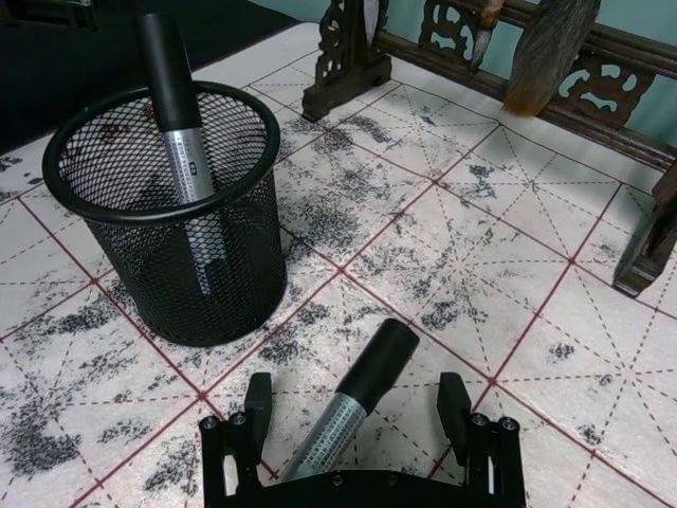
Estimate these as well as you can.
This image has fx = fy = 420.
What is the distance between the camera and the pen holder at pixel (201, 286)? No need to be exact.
18 centimetres
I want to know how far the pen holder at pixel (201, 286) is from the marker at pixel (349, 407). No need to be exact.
8 centimetres
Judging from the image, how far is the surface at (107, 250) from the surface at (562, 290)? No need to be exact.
23 centimetres
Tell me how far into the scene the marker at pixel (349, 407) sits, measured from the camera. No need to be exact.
18 centimetres
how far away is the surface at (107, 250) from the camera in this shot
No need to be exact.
16 centimetres
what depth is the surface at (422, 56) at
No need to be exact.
29 centimetres
